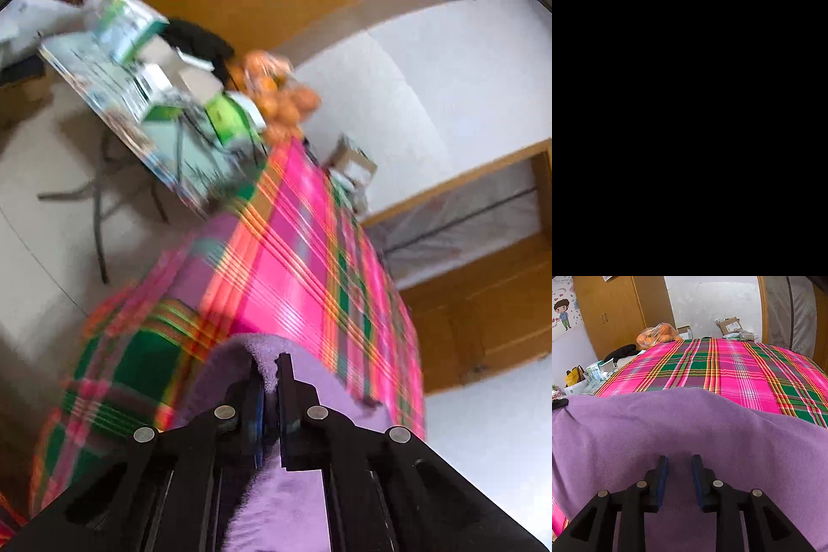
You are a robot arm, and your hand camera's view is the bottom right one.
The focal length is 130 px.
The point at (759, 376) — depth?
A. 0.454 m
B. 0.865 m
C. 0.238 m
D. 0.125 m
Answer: C.
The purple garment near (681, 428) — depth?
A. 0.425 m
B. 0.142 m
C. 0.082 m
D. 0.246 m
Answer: B.
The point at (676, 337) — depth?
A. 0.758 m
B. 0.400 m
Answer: A.
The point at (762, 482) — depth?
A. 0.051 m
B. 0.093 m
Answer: B.
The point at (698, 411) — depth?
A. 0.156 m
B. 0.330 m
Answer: A.
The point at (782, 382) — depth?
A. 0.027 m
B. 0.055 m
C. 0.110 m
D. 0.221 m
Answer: D.
